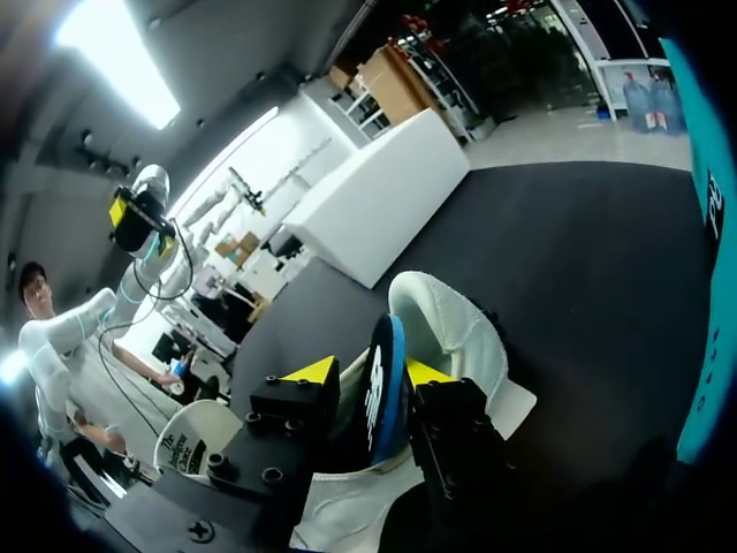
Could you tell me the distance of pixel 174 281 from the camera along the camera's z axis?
1.37 meters

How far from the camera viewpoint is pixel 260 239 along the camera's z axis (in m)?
4.08

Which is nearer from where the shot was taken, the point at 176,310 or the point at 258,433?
the point at 258,433

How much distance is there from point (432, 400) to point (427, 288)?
48mm

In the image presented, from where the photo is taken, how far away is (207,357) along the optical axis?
2048mm

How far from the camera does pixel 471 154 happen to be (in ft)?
8.10

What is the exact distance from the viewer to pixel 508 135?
2.19m

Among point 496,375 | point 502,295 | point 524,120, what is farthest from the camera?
point 524,120

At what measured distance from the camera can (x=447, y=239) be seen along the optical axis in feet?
1.07

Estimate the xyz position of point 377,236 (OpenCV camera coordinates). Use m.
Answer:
(0.010, -0.051, 0.354)

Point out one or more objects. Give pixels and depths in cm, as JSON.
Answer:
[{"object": "dark tongue", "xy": [386, 386], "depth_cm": 9.0}]

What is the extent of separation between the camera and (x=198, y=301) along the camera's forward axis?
3540 mm

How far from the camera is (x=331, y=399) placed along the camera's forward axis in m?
0.09

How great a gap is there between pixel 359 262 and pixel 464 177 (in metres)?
0.26

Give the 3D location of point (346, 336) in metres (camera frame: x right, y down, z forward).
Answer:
(-0.034, 0.089, 0.327)

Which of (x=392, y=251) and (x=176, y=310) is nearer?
(x=392, y=251)

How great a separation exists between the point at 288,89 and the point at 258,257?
3.58 m

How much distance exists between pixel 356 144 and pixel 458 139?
249.1cm
